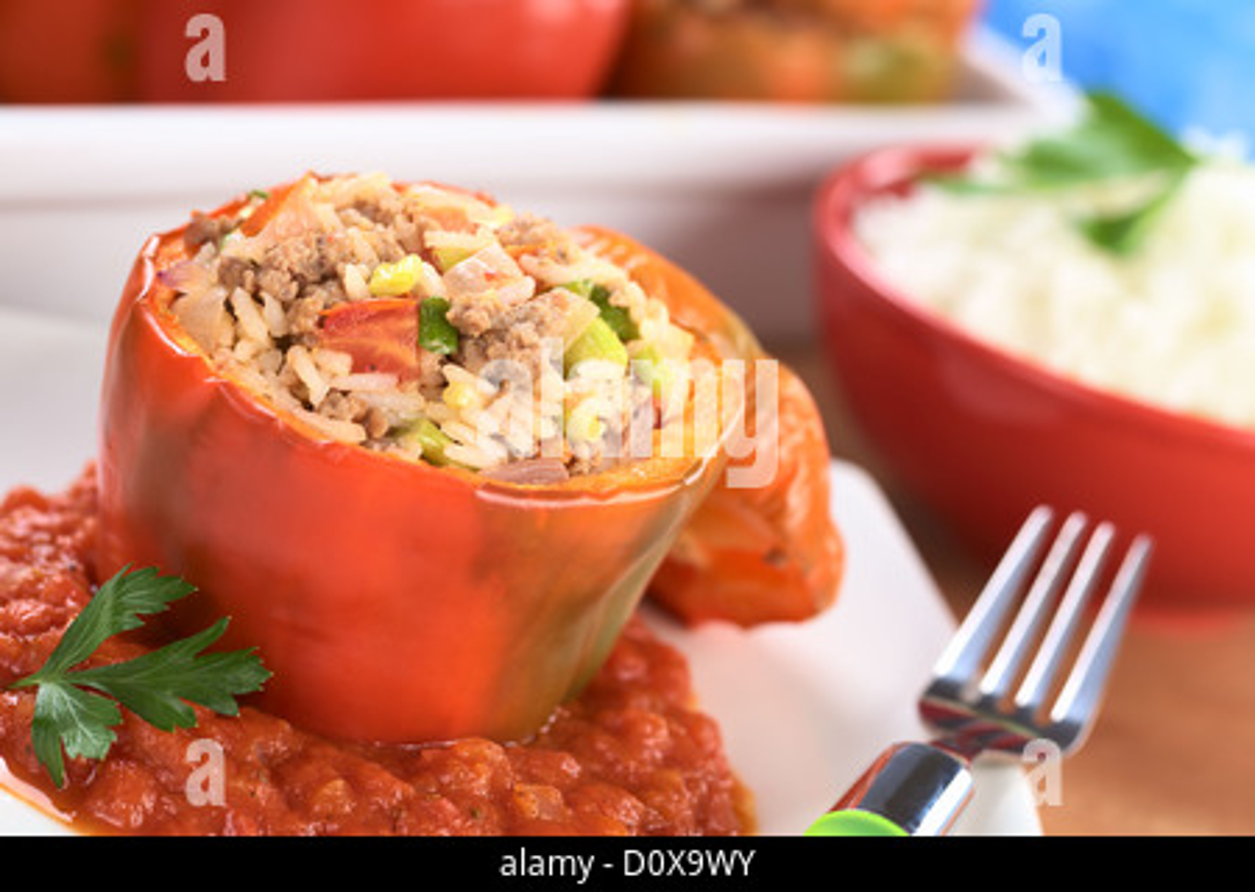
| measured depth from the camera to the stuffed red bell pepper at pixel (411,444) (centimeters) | 30.8 |
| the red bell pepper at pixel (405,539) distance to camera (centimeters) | 31.0 |
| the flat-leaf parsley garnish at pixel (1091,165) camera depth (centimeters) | 49.0 |
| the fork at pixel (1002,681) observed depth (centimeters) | 37.4 |
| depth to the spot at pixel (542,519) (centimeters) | 31.1 |
